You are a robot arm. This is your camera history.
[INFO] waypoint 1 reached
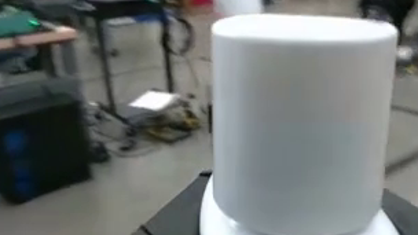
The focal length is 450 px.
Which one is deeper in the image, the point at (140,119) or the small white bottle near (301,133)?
I think the point at (140,119).
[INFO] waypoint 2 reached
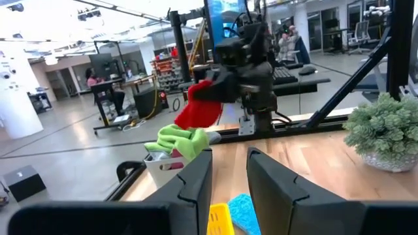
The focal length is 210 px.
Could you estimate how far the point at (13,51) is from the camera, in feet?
Its depth is about 15.0 feet.
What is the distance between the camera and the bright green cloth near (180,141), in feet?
I'd estimate 1.5 feet.
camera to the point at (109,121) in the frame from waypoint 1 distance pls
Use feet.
The point at (109,121) in the frame from waypoint 1 sits about 10.9 feet away.
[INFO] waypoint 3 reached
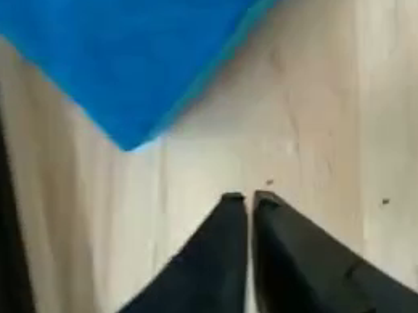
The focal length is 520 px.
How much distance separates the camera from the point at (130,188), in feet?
Estimated at 0.4 feet.
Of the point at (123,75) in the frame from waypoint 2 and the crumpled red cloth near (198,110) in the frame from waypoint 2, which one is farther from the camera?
The point at (123,75) in the frame from waypoint 2, I'd say.
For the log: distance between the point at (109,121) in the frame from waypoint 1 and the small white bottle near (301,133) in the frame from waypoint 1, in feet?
Looks like 10.9 feet.
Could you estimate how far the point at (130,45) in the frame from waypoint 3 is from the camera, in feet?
I'd estimate 0.3 feet.
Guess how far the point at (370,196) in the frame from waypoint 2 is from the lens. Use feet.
1.2 feet or so.
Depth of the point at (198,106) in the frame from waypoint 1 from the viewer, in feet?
I'd say 11.1 feet.
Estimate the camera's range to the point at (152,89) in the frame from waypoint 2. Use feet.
14.5 feet, roughly.
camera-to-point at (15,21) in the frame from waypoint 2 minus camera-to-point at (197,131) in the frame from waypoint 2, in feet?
The gap is 13.7 feet.
